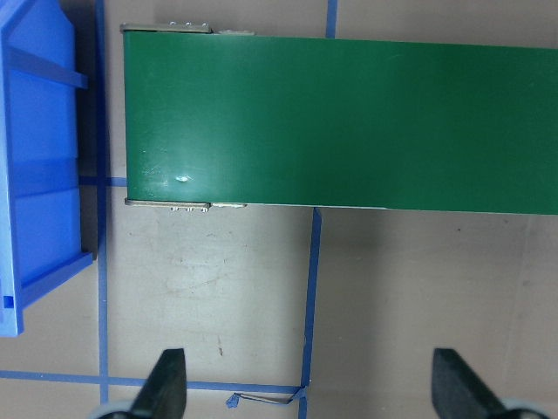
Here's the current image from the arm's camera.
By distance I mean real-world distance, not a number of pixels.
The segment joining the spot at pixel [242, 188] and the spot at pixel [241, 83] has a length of 95 millimetres.
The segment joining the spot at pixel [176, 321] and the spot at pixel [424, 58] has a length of 379 millimetres.
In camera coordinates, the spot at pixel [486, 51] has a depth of 359 millimetres.
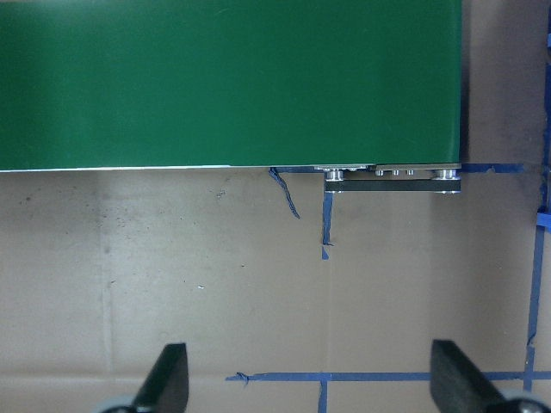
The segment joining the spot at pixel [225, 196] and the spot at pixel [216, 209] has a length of 17 millimetres.
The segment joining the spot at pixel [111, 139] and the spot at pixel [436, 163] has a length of 296 millimetres.
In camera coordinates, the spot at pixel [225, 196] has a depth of 440 millimetres.
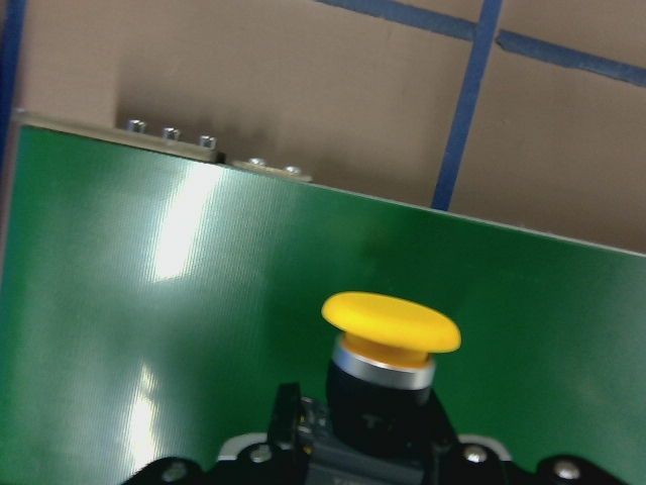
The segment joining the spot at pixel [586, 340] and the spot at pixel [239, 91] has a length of 203 millimetres.
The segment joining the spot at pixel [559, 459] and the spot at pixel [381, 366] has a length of 48 millimetres.
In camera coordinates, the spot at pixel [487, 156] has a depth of 255 millimetres.
